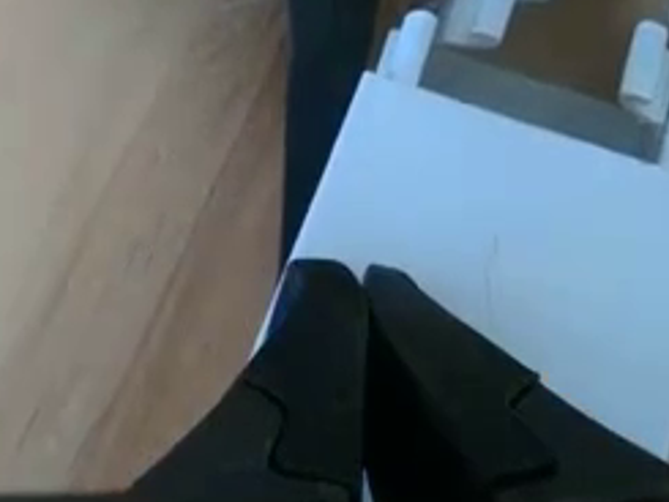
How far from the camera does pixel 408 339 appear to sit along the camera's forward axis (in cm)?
8.4

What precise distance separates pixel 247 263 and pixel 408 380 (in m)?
0.087

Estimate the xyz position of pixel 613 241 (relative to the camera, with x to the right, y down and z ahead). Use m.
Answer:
(0.036, -0.001, 0.118)

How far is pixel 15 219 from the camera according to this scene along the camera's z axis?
0.536 ft

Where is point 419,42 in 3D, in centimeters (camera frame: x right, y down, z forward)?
(1.2, -3.0, 12.7)

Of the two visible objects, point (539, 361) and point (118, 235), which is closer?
point (539, 361)

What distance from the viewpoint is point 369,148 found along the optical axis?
119mm

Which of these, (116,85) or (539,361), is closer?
(539,361)

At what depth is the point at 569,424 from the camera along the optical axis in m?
0.070

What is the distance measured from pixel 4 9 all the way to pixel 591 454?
0.152 m

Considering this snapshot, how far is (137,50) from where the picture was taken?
0.565 ft

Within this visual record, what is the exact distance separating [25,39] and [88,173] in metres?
0.032

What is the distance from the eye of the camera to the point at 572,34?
176 mm

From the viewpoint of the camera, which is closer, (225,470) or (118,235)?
(225,470)

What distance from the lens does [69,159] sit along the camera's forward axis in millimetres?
166

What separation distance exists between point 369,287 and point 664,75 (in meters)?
0.059

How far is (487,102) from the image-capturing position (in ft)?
0.425

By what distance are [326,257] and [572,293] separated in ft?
0.105

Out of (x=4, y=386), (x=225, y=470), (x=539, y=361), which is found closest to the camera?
(x=225, y=470)

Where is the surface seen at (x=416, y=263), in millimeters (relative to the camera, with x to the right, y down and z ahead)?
(10, 1, 116)

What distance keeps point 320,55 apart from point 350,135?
0.021 metres

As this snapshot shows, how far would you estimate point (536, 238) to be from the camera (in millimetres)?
117

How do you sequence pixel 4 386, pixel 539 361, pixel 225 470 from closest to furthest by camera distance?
1. pixel 225 470
2. pixel 539 361
3. pixel 4 386
